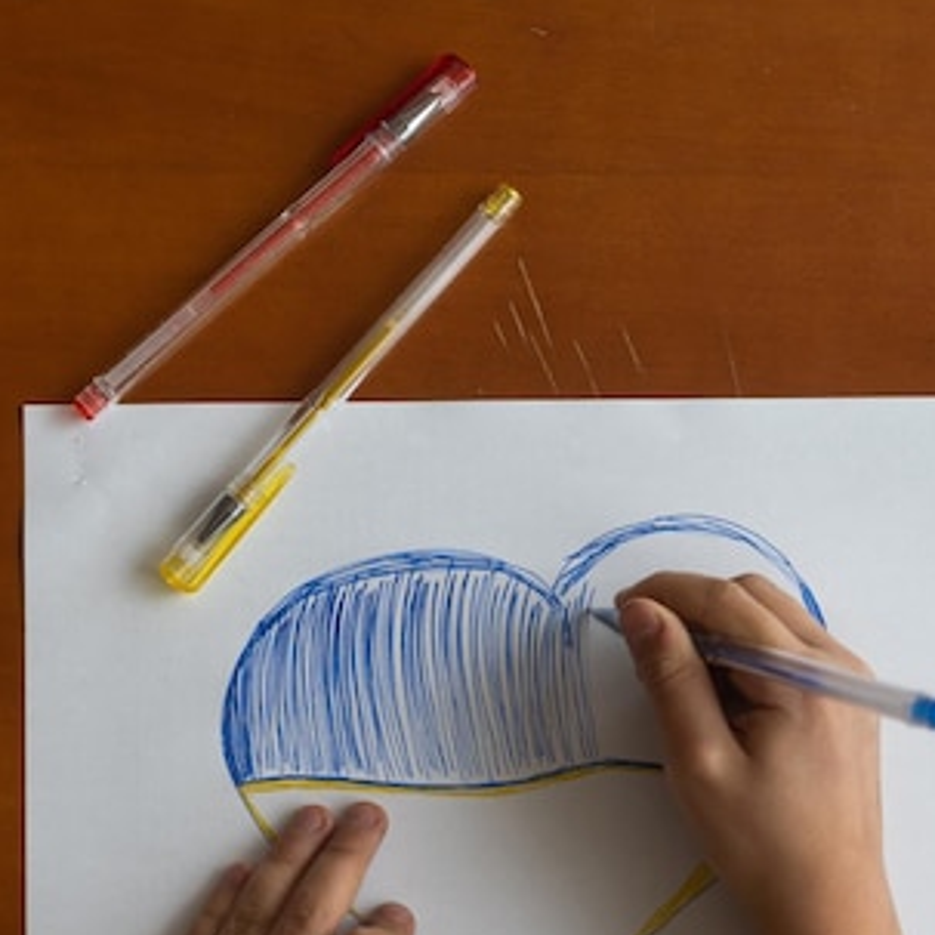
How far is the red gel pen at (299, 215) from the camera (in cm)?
53.7
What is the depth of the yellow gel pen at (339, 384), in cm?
53.3
